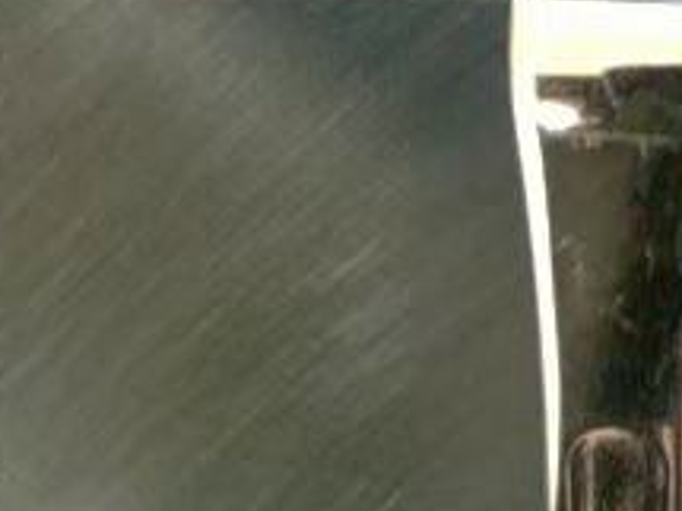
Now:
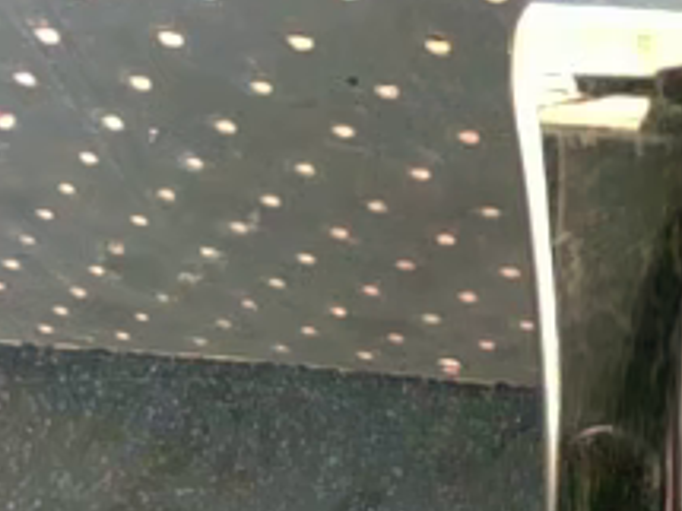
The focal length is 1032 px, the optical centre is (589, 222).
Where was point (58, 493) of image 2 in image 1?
[394, 76]
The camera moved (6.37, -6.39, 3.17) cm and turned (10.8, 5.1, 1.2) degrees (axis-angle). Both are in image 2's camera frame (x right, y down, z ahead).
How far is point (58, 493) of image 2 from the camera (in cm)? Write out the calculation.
Match in image 1: (394, 76)
Lens distortion: small
Corrected for the turn = (394, 76) rotated by (-10.8, -5.1, -1.2) degrees = (298, 276)
Disparity in x = 298 − 58 = 240 px
Pixels from centre = 298 − 589 = -291 px
Depth = (focal length × move right − pixels from centre × move ahead) ÷ disparity = (1032 × 6.37 − (-291) × 3.17) ÷ 240 = (6573.84 − (-922.47)) ÷ 240 = 7496.31 ÷ 240 = 31.2 cm
